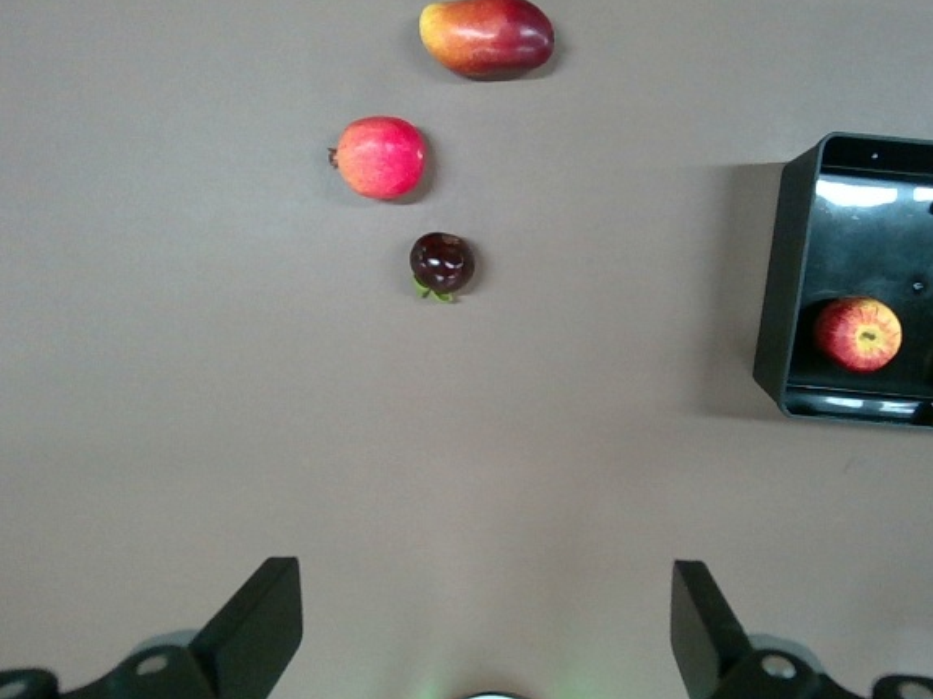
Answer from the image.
gripper approach offset of the small dark fruit ... 43.1 centimetres
tool-frame planar gripper move to the small dark fruit ... left by 6.7 centimetres, then up by 11.0 centimetres
